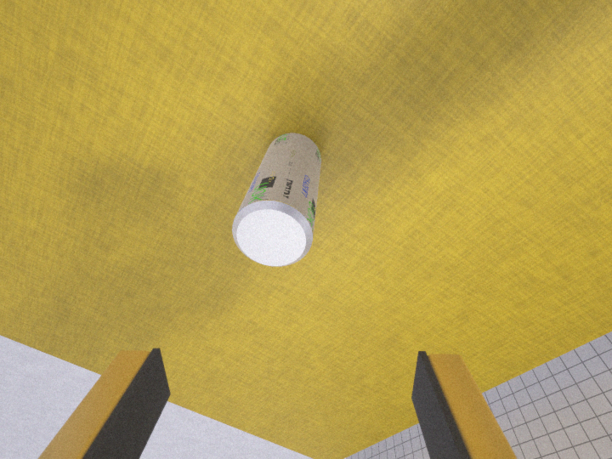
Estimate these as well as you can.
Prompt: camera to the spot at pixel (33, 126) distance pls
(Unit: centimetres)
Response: 32.5 centimeters

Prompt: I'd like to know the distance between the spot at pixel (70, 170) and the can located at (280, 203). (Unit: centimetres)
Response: 28.2 centimeters

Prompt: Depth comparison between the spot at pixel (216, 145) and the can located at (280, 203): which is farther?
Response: the spot at pixel (216, 145)

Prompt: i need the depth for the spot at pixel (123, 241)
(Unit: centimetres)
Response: 40.2 centimeters

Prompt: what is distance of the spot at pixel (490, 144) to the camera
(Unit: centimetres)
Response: 29.9 centimeters

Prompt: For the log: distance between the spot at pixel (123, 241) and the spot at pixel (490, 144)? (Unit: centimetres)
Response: 41.3 centimeters

